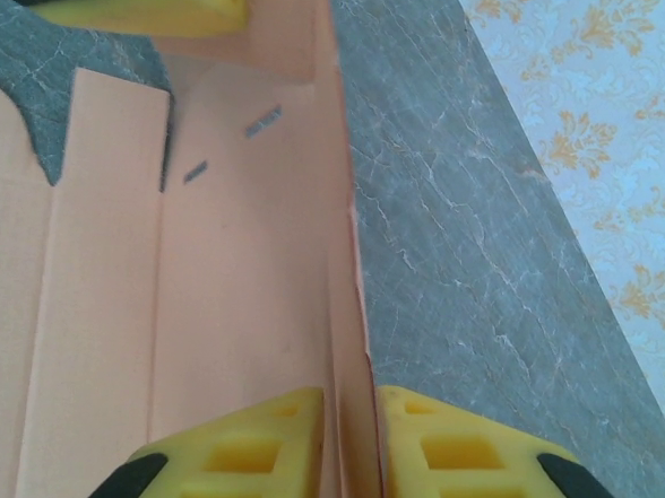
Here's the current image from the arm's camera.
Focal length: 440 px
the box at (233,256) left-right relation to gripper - left
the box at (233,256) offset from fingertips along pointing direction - 3.0 inches
